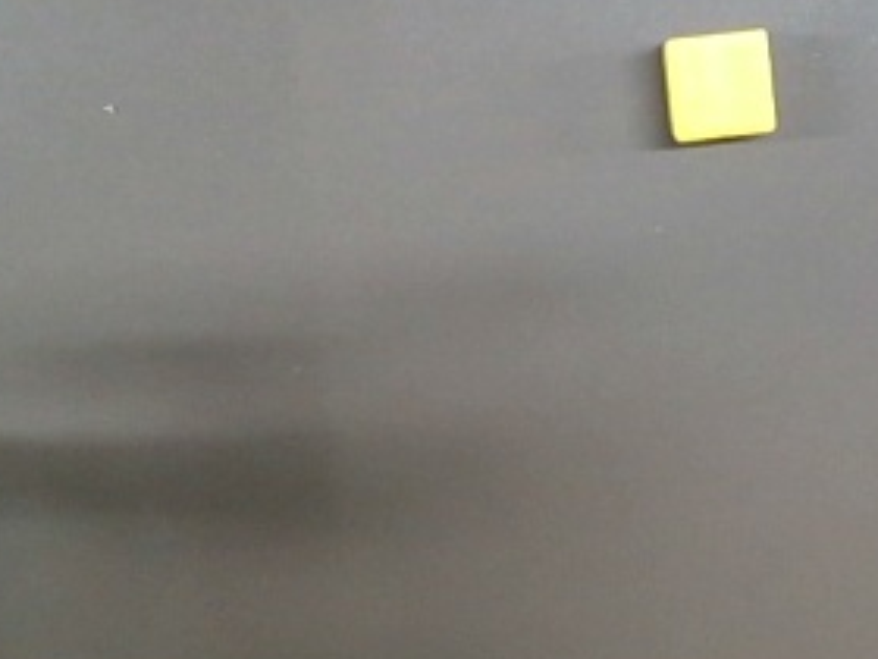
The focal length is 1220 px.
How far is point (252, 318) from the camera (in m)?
0.667
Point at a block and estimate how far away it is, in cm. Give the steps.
Position in the image: (719, 86)
Opposite edges: (663, 92), (772, 82)
Size in the image = sqrt((772 - 663)^2 + (92 - 82)^2) = 109 px
Physical size ≈ 5.4 cm
Distance from the camera = focal length * physical size / size in the image = 1220 * 5.4 / 109 = 60.4 cm
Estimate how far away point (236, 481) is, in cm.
68.5
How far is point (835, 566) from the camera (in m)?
0.686
